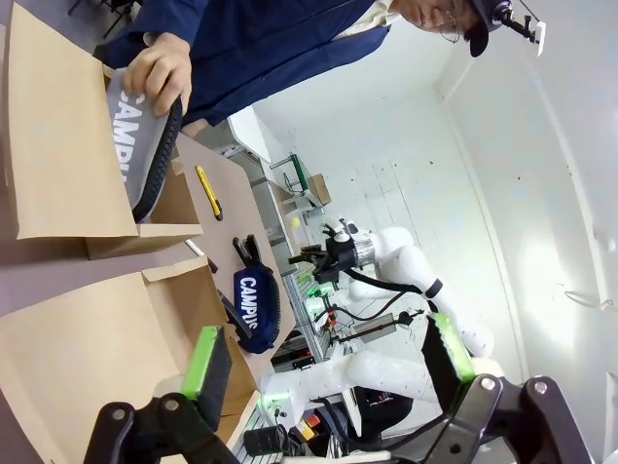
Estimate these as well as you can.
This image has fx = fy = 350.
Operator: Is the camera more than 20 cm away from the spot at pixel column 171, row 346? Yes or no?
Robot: yes
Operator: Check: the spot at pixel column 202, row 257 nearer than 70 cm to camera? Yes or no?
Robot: yes
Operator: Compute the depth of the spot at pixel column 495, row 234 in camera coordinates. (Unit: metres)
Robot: 3.054 m
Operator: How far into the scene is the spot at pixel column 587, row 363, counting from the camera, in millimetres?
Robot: 1880 mm
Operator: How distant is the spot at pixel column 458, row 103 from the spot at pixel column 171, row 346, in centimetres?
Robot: 327.8 cm
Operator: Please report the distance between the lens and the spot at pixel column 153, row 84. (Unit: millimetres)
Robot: 367 mm
